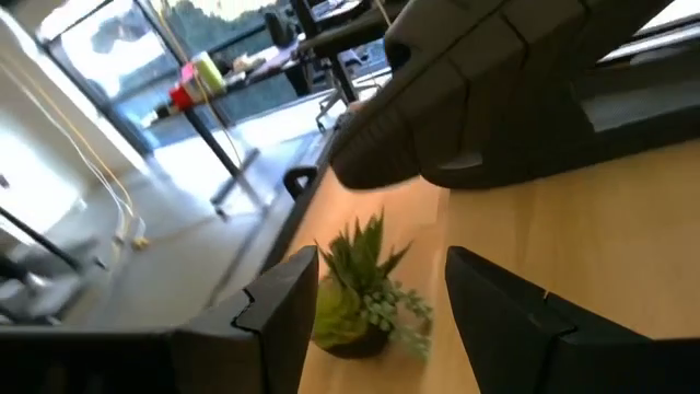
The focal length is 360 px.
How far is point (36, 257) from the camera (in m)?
3.197
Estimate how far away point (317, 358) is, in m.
0.401
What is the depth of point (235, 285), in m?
2.020
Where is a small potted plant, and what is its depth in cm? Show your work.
Pixel: (361, 300)
Endpoints: (371, 217), (371, 355)
Size in the image = 355 − 217 = 138 px
Physical size ≈ 13.8 cm
Depth = focal length × physical size ÷ size in the image = 360 × 13.8 ÷ 138 = 36.0 cm
